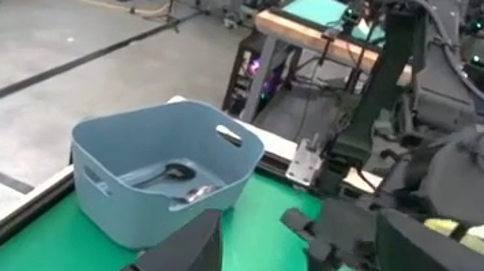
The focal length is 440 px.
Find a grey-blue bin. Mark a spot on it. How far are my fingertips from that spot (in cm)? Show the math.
Where the fingertips would meet: at (300, 229), depth ≈ 11.0 cm
Grey-blue bin: at (126, 142), depth ≈ 69.0 cm
Ahead = object depth - fingertip depth = 69.0 - 11.0 = 58.0 cm
Right of the fingertips ≈ -21.9 cm
Down from the fingertips ≈ -3.5 cm
Straight-line distance = √(ahead² + right² + down²) = √(58.0² + (-21.9)² + (-3.5)²) = 62.1 cm
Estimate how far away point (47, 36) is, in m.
3.086
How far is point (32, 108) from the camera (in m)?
2.281
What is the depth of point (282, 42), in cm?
211.4
